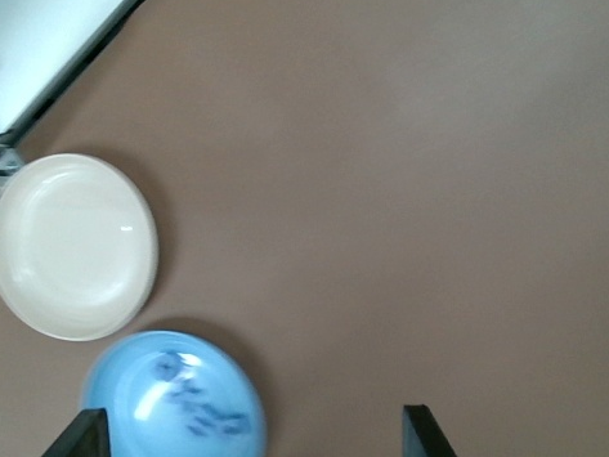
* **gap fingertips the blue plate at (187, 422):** 40.8cm.
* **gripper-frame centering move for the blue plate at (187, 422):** 9.7cm left, 18.6cm down.
